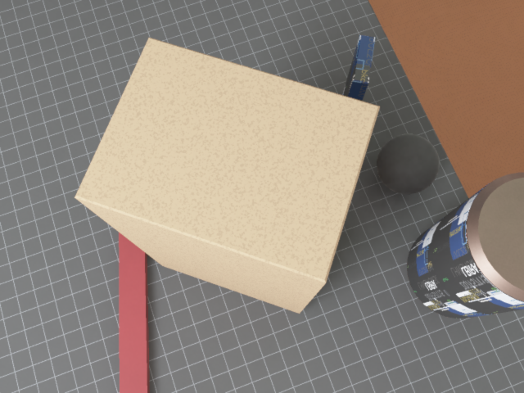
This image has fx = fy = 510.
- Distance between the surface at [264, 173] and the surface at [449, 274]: 14.2 cm
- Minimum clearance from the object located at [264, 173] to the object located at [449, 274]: 6.0 cm
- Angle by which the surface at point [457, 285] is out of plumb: 0°
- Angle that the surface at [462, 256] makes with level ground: 90°
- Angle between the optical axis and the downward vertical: 17°
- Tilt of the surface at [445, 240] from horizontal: 90°
